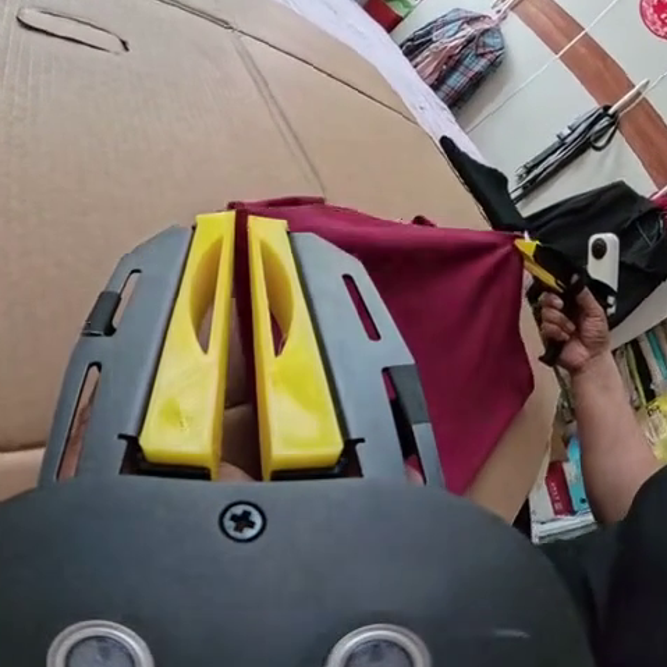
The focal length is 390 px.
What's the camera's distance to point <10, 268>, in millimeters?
204 mm
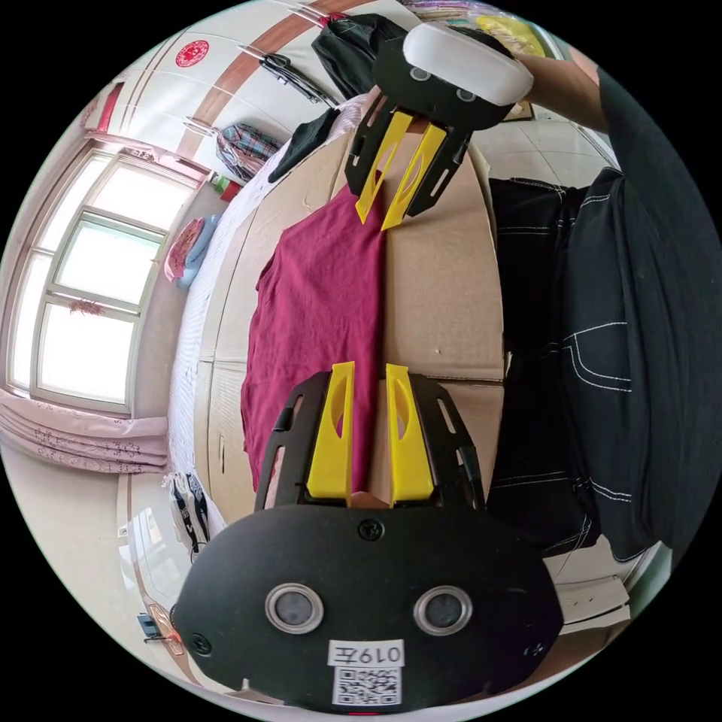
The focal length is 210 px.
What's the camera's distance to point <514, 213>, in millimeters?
227 mm
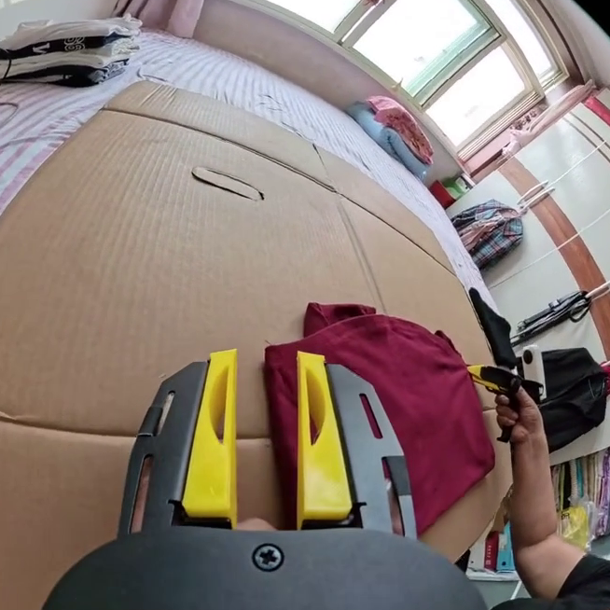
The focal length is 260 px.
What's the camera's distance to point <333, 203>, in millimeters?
742 mm
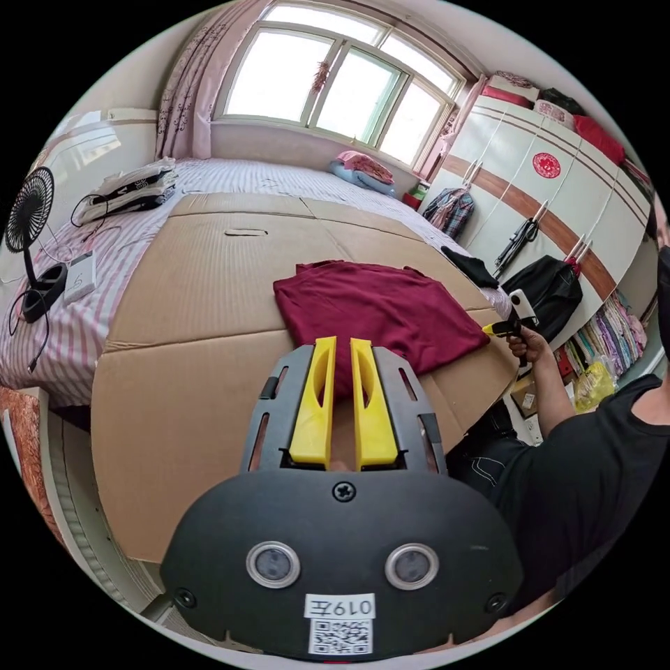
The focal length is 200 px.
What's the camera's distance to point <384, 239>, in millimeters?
969 mm
